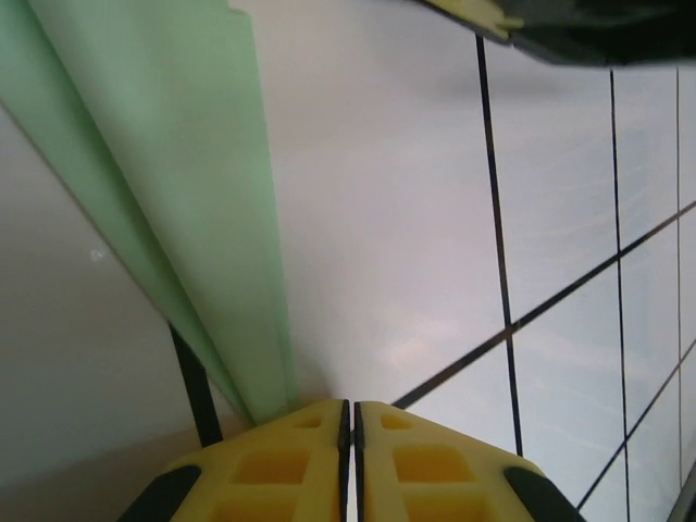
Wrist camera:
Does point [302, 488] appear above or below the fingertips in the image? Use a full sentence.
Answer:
In the image, point [302, 488] is below the fingertips.
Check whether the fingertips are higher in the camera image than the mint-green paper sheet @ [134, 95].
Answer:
No.
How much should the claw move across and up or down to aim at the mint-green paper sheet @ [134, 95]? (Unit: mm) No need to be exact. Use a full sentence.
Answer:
Depth aside, aligning with the mint-green paper sheet needs a move of 35 millimeters to the left and 66 millimeters up.
